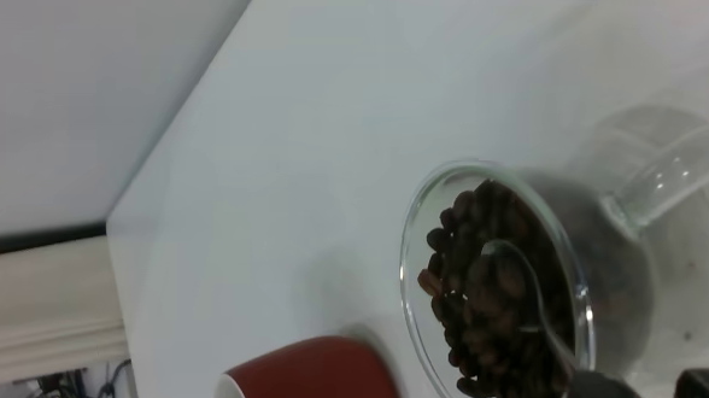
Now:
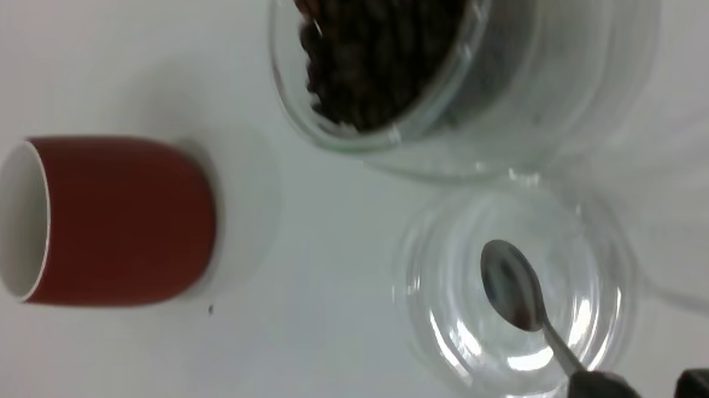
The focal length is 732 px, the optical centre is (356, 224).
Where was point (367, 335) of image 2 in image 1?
out of view
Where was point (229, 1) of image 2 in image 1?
[369, 201]
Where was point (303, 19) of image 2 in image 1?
[431, 302]
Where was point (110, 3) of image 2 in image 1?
[270, 198]
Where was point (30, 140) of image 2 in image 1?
[230, 373]
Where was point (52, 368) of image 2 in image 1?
out of view
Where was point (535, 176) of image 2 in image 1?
hidden
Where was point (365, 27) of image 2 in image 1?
[488, 312]
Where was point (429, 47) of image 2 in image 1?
[552, 334]
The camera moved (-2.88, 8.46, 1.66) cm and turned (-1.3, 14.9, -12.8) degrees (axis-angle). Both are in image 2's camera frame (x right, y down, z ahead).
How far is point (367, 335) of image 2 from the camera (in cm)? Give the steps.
Match in image 1: out of view, so can't triangulate
Depth ≈ 31.7 cm
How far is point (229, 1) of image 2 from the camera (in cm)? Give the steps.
Match in image 1: (369, 201)
Lens distortion: small
Without the rotation = (369, 201) rotated by (1.3, -14.9, 12.8) degrees = (184, 165)
Disparity in y = 165 - 1 = 164 px
Pixels from centre = 165 - 224 = -59 px
Depth = (focal length × move down - pixels from centre × move ahead) / disparity = (732 × 8.46 - (-59) × 1.66) / 164 = (6192.72 - (-97.94)) / 164 = 6290.66 / 164 = 38.4 cm
